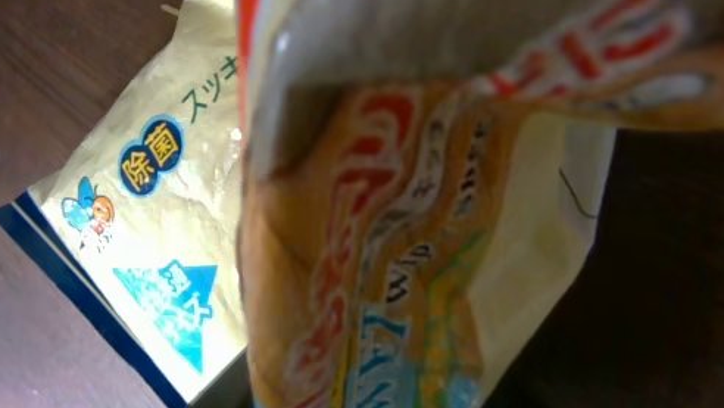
Operator: For this image, determine the depth of the bag at (392, 209).
Robot: 62 millimeters
Operator: Which has the larger distance to the camera, point (601, 391) or point (25, 128)?
Robot: point (25, 128)
Operator: Which object lies further away from the lens, point (5, 379) or point (47, 167)?
Robot: point (5, 379)
Operator: How far away from the viewer does point (426, 295) sit?
Robot: 70 millimeters
Operator: Can you see whether point (36, 121) or point (676, 404) is farther from the camera?
Robot: point (36, 121)
